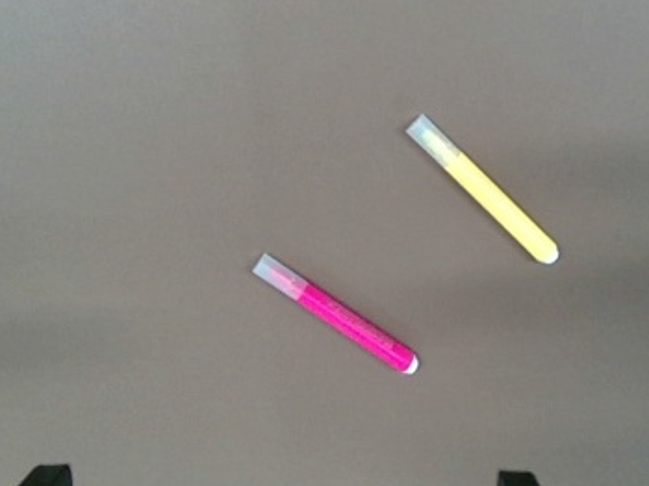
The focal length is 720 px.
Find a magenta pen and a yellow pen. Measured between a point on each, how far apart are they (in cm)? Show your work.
Magenta pen: pixel (336, 314), depth: about 48.5 cm
Yellow pen: pixel (468, 175), depth: about 46.1 cm
Difference in the image plane: about 12.5 cm
Depth difference = 48.5 - 46.1 = 2.4 cm
Total distance = sqrt(difference in the image plane^2 + depth difference^2) = sqrt(12.5^2 + 2.4^2) = 12.7 cm
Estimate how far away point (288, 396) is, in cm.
51.3
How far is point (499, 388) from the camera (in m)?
0.511
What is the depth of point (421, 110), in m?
0.457
